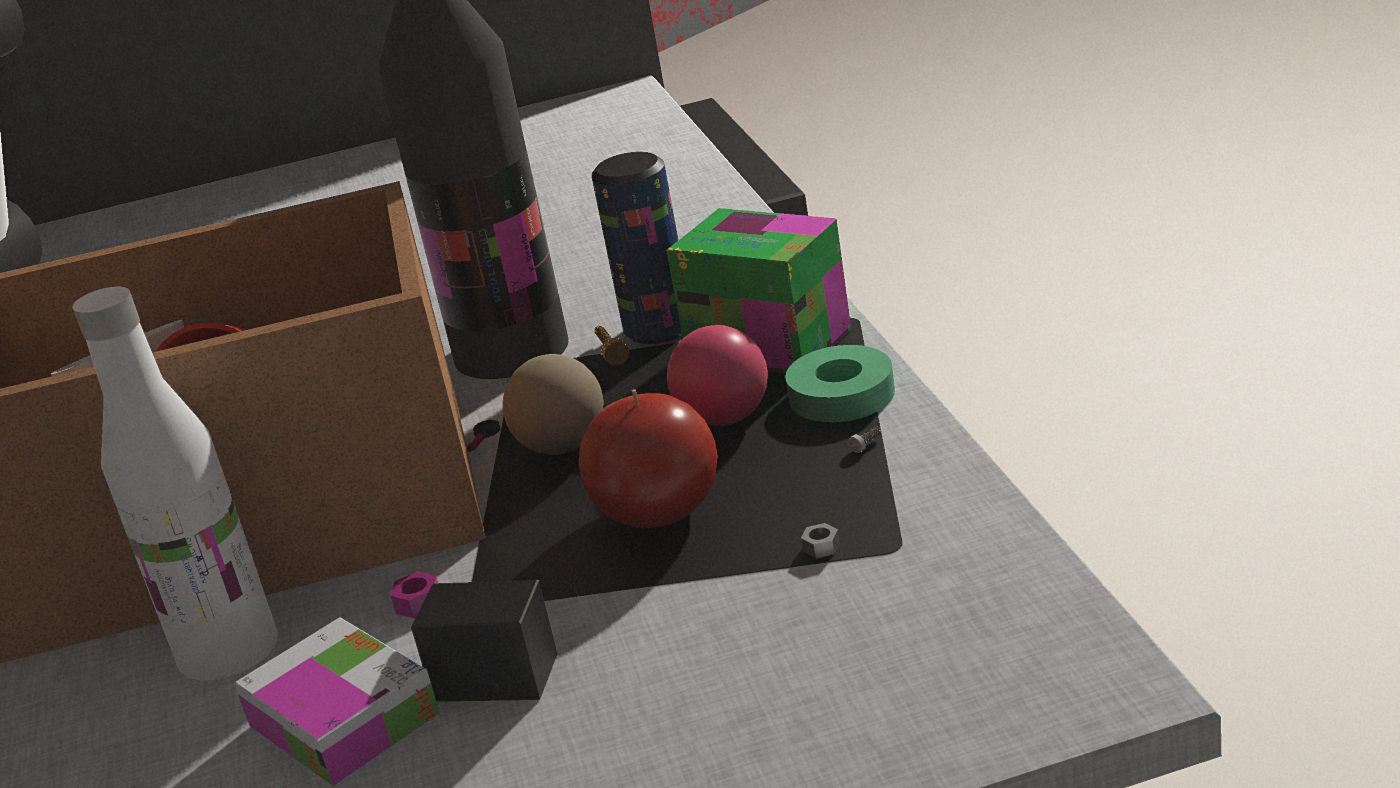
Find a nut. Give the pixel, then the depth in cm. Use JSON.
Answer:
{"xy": [411, 593], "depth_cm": 104.1}

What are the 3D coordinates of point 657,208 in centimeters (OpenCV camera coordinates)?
(-3.0, -13.2, 123.6)

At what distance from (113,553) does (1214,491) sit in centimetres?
176.0

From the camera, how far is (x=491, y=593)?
3.084ft

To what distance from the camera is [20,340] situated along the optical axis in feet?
3.81

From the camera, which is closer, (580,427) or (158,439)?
(158,439)

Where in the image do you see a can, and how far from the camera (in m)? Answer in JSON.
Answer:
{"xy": [639, 243], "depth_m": 1.242}

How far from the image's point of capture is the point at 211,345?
3.257 feet

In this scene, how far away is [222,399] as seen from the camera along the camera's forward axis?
39.68 inches

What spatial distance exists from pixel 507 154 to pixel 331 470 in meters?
0.28

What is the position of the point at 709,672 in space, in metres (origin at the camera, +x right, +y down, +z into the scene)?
(0.005, 0.149, 0.934)

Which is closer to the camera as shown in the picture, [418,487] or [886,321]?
[418,487]

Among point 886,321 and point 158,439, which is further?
point 886,321

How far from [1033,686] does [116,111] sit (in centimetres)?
119.3

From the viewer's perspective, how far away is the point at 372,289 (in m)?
1.20

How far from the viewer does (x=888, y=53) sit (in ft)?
14.12

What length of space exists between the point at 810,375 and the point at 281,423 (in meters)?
0.35

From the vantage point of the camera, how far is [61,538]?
102.5cm

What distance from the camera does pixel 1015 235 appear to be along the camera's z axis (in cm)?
326.9
